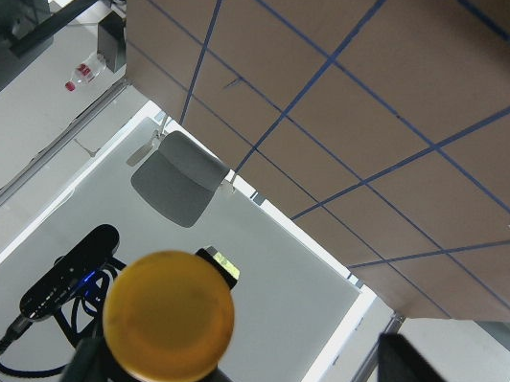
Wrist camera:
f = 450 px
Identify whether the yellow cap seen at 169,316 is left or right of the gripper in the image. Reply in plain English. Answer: Hmm, left.
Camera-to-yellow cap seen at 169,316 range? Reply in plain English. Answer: The yellow cap seen at 169,316 sits about 14.6 cm away.
